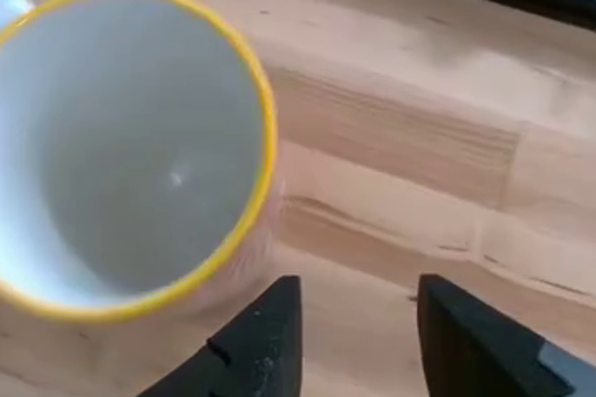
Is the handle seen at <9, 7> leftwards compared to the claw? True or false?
True

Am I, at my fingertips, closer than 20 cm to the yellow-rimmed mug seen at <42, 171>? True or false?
True

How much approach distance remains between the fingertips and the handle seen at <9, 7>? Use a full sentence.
Counting only the direction the gripper points, the handle seen at <9, 7> is ahead of the jaw tips by 6.9 cm.

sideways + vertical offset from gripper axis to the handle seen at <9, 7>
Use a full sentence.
In the gripper's own frame, pointing the fingers straight at the handle seen at <9, 7> calls for a shift of 9.9 cm to the left and 5.6 cm up.

